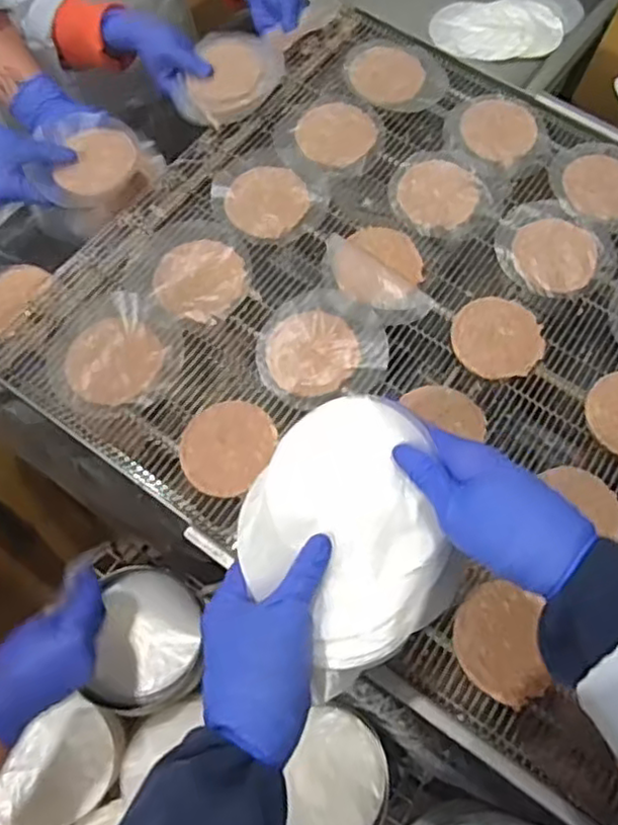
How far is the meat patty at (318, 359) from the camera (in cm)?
64.8
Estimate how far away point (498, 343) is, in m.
0.660
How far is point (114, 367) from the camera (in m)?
0.632
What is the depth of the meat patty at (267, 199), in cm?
72.4
